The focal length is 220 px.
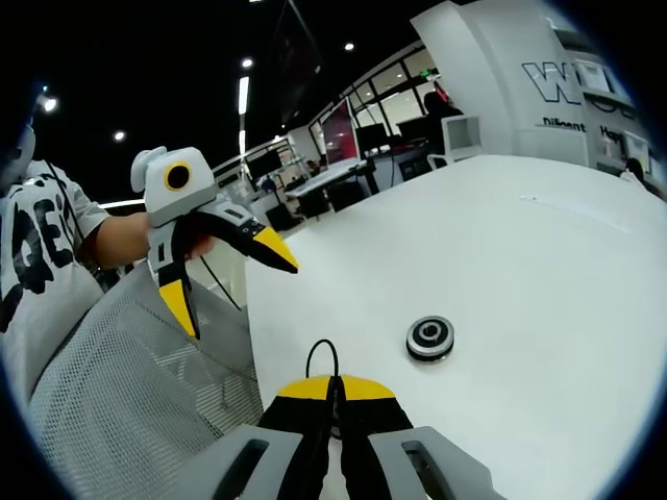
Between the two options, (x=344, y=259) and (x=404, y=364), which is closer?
(x=404, y=364)

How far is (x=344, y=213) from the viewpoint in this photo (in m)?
0.617

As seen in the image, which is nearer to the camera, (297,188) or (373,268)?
(373,268)

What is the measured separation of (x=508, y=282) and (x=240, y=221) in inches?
11.29

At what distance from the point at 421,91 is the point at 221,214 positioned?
354.2 centimetres

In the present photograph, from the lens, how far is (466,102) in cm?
143.3

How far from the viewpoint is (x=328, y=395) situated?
0.274ft

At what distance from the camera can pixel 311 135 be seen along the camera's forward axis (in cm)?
451.4

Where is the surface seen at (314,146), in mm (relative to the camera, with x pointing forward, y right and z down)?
(4630, -504, -2795)

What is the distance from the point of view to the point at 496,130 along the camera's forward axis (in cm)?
131.8

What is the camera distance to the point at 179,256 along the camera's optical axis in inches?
6.56

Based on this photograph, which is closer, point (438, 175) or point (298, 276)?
point (298, 276)

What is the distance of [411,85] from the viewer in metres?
2.354

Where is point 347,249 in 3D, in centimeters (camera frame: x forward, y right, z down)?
(40.4, 2.2, -2.9)

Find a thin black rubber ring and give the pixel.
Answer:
(322,357)

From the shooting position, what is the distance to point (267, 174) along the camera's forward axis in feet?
9.670

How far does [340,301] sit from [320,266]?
11.9cm

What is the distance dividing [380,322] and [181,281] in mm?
193
